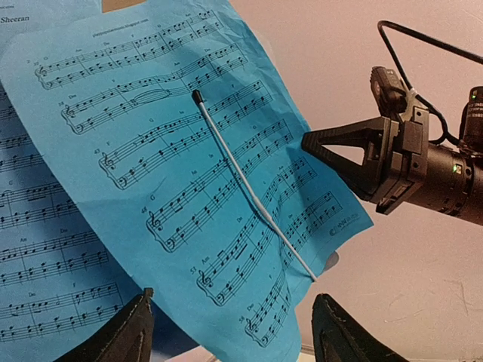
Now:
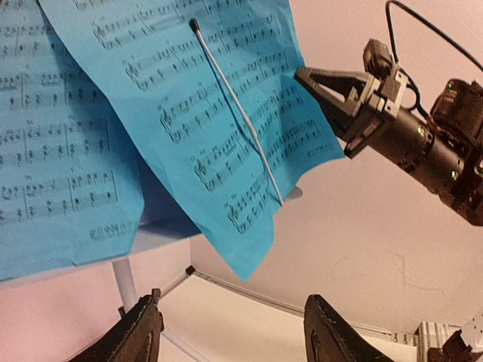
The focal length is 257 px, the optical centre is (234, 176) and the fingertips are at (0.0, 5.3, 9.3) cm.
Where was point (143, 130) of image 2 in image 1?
[126, 242]
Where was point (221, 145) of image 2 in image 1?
[229, 249]
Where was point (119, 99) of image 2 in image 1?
[91, 204]
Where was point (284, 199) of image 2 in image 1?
[317, 274]
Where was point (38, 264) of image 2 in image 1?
out of view
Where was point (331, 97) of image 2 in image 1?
[347, 163]
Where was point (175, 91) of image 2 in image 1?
[163, 186]
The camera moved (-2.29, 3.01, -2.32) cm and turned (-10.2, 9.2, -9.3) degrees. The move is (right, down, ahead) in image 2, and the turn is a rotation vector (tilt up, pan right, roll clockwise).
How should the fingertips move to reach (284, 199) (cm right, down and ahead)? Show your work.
In image 1: (317, 274)
Lens distortion: too large to triangulate
Depth ~ 25.7 cm
Right of the camera = (x - centre x) * depth / focal length = (284 - 234) * 25.7 / 257 = 5.0 cm
Down from the camera = (y - centre y) * depth / focal length = (199 - 176) * 25.7 / 257 = 2.3 cm
Offset = (right, down, depth) - fingertips = (5.0, 2.3, 25.7) - (0.0, 5.3, 9.3) = (5.0, -3.0, 16.4) cm
Between the fingers? no
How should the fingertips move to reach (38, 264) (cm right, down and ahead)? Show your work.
In image 1: out of view, so can't triangulate
Depth ~ 11.8 cm
Right of the camera ~ -11.8 cm
Down from the camera ~ 5.3 cm
Offset = (right, down, depth) - fingertips = (-11.8, 5.3, 11.8) - (0.0, 5.3, 9.3) = (-11.8, 0.0, 2.5) cm
Between the fingers? no
